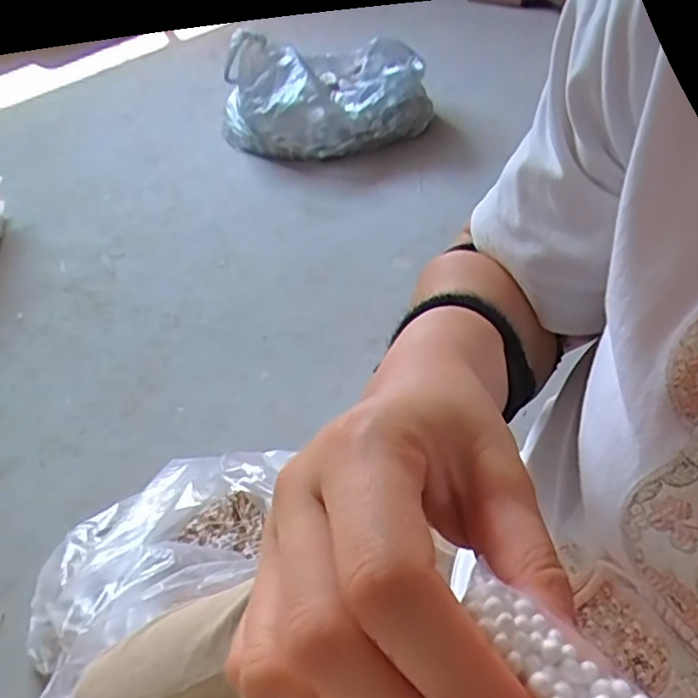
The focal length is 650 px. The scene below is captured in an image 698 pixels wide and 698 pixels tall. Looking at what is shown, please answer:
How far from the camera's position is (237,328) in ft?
4.766

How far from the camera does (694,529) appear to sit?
20.8 centimetres

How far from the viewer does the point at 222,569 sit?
79.8 centimetres

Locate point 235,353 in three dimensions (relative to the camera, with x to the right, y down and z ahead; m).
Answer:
(-0.247, 0.010, 1.421)

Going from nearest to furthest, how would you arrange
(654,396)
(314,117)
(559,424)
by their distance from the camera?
(654,396) < (559,424) < (314,117)

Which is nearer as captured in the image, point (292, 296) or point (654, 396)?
point (654, 396)

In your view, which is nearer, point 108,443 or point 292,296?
point 108,443

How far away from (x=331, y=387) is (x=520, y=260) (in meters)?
1.071

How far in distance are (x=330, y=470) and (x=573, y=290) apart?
7.76 inches

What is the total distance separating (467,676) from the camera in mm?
130

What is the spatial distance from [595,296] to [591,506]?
105 millimetres

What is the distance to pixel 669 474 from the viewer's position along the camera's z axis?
21.2 centimetres

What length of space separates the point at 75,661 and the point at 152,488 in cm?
42.4

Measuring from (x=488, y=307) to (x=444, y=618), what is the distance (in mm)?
207

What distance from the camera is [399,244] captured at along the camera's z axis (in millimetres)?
1655

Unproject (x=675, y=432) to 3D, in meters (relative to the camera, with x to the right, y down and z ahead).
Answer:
(0.107, 0.027, 0.212)

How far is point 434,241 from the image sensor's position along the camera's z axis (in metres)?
1.716

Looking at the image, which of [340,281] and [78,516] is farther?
[340,281]

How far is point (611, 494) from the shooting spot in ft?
0.783

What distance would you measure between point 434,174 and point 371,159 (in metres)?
0.182

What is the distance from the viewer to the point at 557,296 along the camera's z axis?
12.72 inches

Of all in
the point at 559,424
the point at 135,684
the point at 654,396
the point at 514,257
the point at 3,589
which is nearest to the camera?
the point at 654,396

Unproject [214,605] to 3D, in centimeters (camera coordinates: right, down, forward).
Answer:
(-11.0, 21.0, 53.4)
